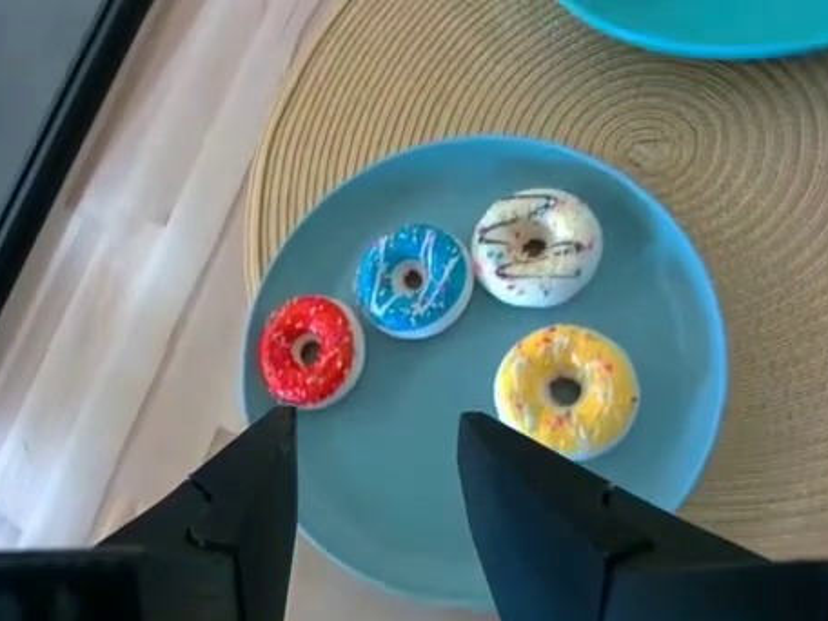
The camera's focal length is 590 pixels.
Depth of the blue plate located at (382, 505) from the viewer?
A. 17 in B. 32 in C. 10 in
C. 10 in
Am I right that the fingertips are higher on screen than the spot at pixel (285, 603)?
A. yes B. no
A. yes
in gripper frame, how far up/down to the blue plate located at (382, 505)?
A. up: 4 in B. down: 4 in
B. down: 4 in
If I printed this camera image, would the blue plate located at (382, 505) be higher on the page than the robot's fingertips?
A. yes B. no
B. no
